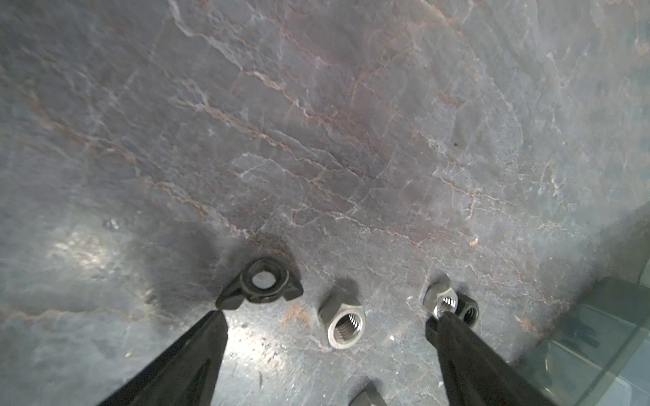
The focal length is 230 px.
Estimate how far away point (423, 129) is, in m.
0.137
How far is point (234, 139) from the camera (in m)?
0.098
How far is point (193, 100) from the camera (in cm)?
9.1
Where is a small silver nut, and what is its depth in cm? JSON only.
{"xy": [341, 313], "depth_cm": 11.9}
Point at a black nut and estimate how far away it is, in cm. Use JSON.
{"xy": [468, 306], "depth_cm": 16.3}
